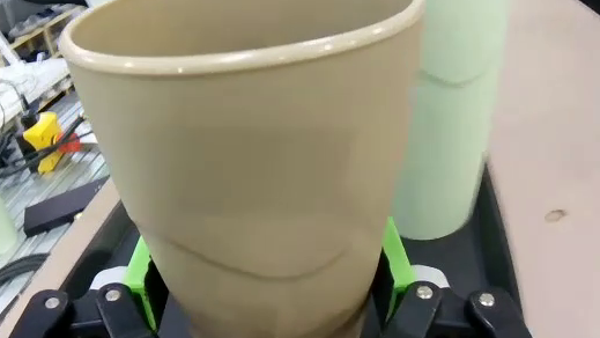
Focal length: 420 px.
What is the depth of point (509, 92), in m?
0.357
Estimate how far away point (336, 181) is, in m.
0.075
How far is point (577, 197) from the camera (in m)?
0.226
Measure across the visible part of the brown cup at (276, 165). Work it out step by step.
Actual size: about 6.1 cm
Edges: (108, 163), (399, 168)
Size in pixels = sqrt((399 - 108)^2 + (168 - 163)^2) = 291 px
